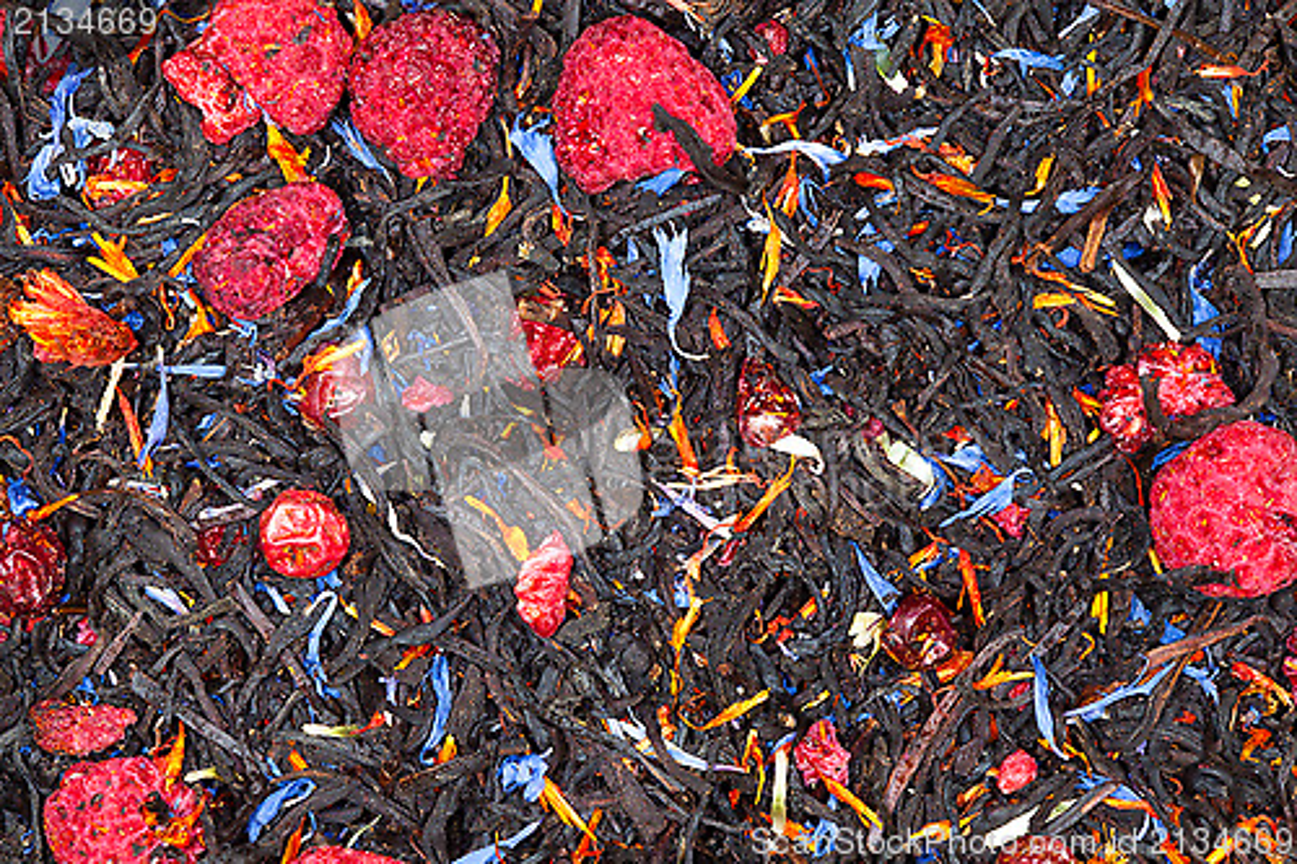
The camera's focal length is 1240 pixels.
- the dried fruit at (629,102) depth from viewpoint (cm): 12
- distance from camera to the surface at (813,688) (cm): 13
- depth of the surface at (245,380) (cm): 13
